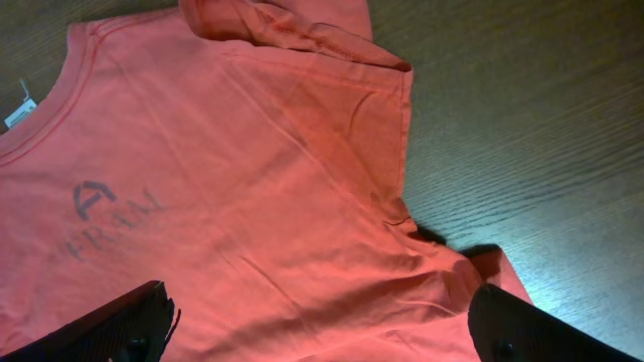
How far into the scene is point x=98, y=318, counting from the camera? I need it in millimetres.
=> around 69 mm
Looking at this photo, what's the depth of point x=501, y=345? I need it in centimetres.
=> around 8.1 cm
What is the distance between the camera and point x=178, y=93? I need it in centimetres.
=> around 26.8 cm
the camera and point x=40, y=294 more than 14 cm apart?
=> yep
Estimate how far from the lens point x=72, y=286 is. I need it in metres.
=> around 0.307 m
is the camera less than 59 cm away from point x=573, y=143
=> yep
